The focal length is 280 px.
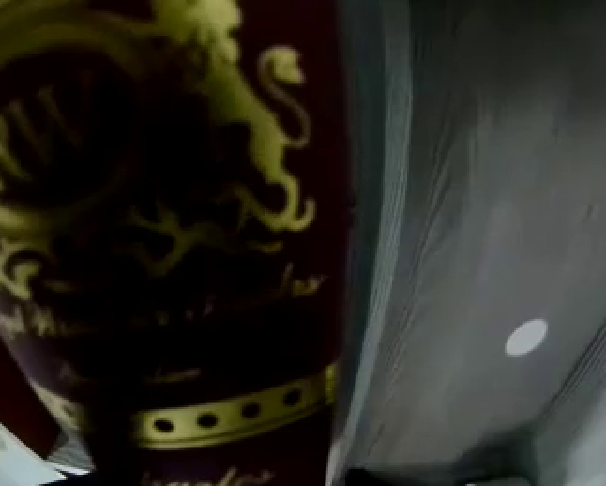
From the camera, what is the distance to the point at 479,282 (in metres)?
0.228

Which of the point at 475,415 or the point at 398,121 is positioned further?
the point at 475,415

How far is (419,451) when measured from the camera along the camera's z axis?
0.329 m

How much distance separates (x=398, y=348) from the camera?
250 millimetres

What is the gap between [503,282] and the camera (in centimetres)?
22.9

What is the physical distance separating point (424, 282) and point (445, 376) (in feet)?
0.415

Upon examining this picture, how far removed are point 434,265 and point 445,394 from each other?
0.172 m

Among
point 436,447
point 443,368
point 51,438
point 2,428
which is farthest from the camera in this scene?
point 436,447

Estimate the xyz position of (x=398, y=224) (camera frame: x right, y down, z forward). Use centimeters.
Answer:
(6.7, -1.5, 20.6)

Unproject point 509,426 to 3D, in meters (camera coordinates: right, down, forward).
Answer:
(0.314, 0.235, 0.318)

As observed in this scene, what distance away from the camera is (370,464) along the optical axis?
0.339m

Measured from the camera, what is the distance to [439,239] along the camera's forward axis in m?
0.212

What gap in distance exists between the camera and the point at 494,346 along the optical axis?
0.257 m

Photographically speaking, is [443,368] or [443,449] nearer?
[443,368]

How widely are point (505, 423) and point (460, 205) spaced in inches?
13.26

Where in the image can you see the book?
(156, 196)

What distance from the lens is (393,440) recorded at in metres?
0.314

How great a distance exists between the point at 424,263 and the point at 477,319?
3.45 inches
